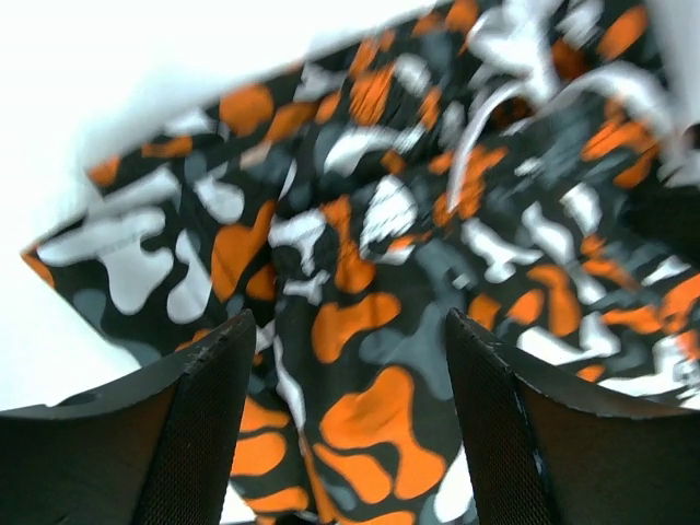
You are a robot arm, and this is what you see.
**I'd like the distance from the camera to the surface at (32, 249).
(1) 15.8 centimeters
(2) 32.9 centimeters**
(1)

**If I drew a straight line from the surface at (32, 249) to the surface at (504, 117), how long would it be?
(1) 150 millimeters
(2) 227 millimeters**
(2)

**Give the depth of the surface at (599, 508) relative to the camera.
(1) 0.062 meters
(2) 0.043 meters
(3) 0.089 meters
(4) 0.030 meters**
(1)

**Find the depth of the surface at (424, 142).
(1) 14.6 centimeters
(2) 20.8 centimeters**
(2)

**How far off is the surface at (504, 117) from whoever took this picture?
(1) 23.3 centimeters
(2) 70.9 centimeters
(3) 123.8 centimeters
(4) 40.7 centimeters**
(1)

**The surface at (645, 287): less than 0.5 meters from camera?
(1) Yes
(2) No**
(1)

